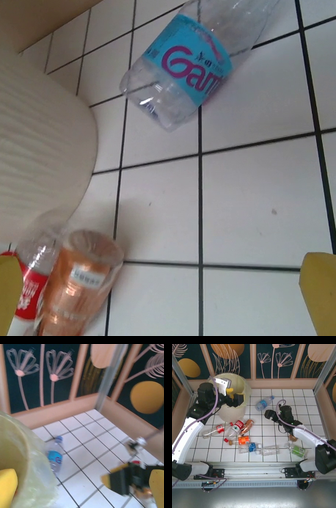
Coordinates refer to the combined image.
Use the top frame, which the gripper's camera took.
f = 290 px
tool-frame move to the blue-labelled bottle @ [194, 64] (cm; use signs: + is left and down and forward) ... (-3, -4, 18)
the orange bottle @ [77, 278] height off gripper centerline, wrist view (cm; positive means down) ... 12
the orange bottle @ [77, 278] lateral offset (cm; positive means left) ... 7
